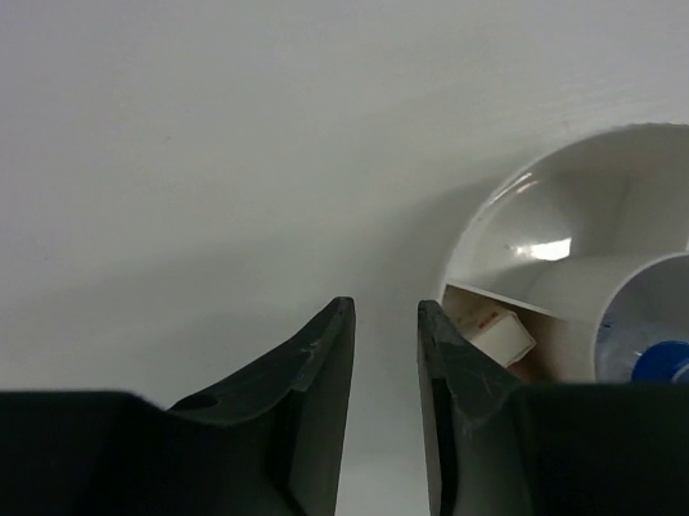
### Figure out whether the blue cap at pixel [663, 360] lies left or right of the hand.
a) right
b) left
a

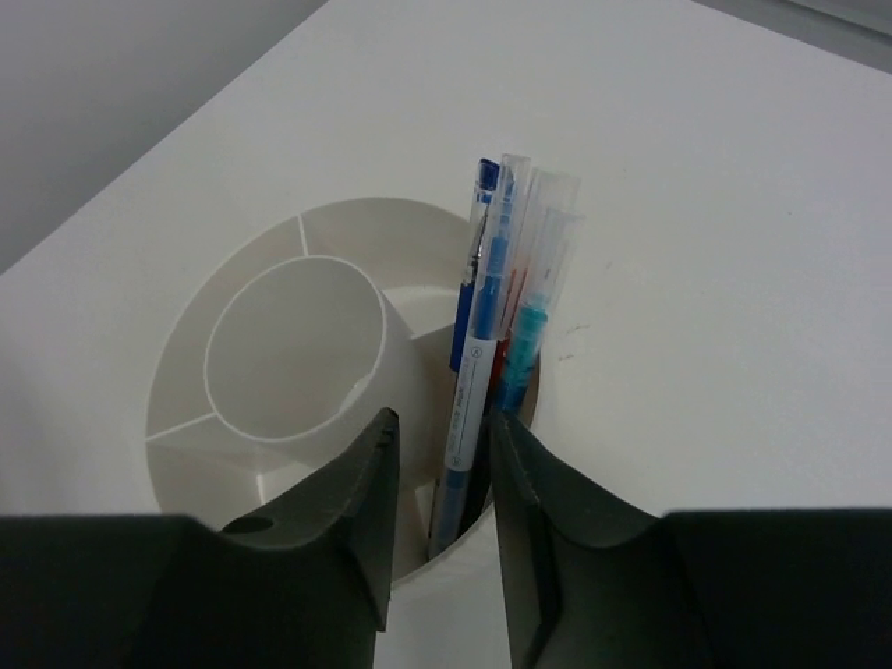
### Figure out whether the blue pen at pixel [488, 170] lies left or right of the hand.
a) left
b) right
b

